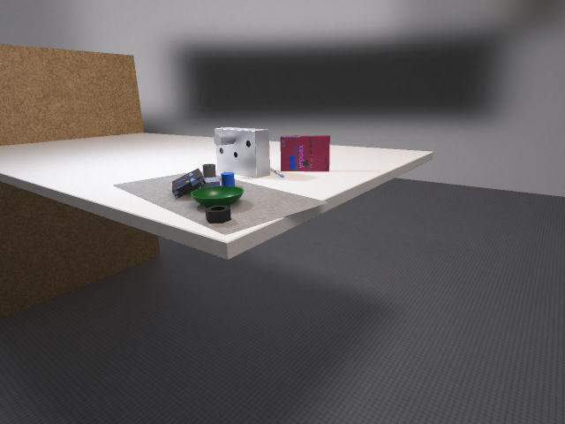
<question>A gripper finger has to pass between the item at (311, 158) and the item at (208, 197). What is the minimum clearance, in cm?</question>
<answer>Approx. 29.5 cm</answer>
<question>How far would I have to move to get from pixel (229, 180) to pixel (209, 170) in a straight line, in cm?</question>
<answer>Approx. 11.1 cm</answer>
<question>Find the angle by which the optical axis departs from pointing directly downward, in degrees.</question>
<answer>Approx. 72 deg</answer>
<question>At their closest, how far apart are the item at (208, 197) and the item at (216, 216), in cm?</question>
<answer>Approx. 3.0 cm</answer>
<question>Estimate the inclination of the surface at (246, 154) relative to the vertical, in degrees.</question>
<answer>Approx. 0 deg</answer>
